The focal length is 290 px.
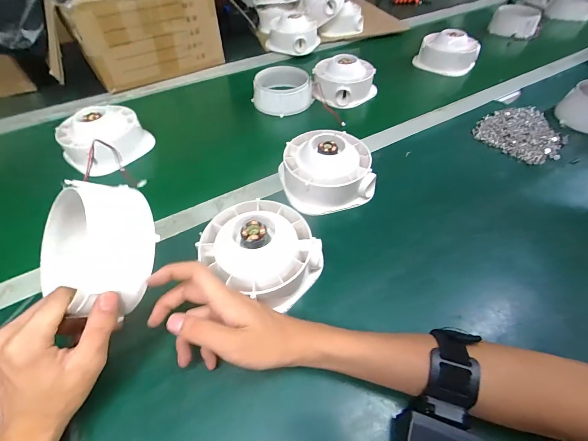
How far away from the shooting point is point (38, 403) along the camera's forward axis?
0.711ft

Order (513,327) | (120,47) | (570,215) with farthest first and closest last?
(120,47) > (570,215) > (513,327)

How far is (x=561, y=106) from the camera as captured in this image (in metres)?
0.576

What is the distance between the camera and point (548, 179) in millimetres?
446

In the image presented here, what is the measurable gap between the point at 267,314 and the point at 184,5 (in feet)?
2.223

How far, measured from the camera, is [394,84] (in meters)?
0.869

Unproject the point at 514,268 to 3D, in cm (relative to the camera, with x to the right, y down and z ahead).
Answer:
(29.6, 6.4, 38.5)

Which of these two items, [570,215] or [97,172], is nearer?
[570,215]

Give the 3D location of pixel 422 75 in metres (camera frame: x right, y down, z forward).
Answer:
(0.361, -0.409, 0.808)

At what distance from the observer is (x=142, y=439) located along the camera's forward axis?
250mm

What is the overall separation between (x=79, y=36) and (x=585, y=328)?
89.4cm

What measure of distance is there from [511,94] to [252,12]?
72.0 cm

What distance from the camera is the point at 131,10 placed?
0.562 metres

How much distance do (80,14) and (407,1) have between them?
1.016 m

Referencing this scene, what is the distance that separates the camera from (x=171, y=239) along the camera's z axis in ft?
1.296

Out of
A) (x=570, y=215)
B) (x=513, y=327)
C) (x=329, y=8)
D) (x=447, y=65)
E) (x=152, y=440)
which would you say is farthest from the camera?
(x=329, y=8)

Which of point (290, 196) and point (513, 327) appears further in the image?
point (290, 196)

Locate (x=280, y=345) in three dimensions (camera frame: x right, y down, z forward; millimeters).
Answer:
(-11, 106, 244)

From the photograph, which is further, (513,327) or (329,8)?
(329,8)

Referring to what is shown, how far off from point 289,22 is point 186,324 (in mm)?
779

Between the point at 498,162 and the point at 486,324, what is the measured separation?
273 millimetres

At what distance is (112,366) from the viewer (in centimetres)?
29.5

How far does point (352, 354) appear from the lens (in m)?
0.247
